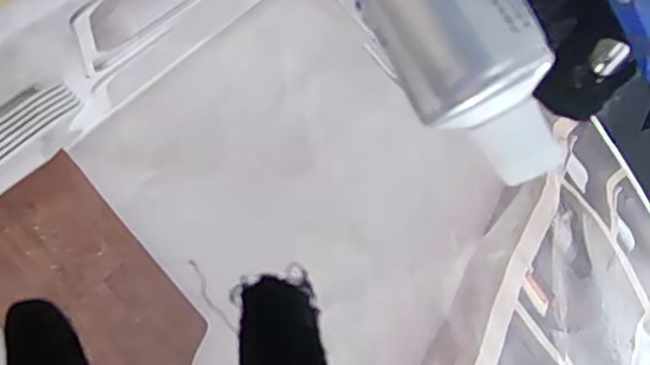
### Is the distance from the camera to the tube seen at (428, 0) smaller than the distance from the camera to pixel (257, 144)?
Yes.

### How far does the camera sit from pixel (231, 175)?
About 73.3 cm.

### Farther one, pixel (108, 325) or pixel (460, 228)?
I think pixel (460, 228).

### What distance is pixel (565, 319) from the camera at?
Looks like 105.6 cm.

